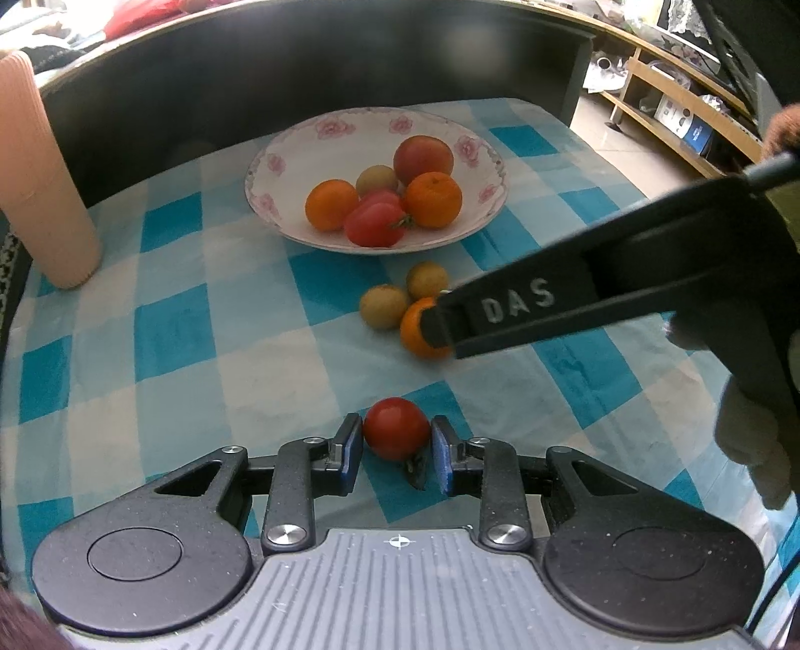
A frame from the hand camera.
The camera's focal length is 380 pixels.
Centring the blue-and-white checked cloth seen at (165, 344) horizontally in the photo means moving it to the right.
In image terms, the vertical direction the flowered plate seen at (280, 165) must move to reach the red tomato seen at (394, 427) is down.
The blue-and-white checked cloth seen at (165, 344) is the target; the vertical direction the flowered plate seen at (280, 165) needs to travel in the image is down.
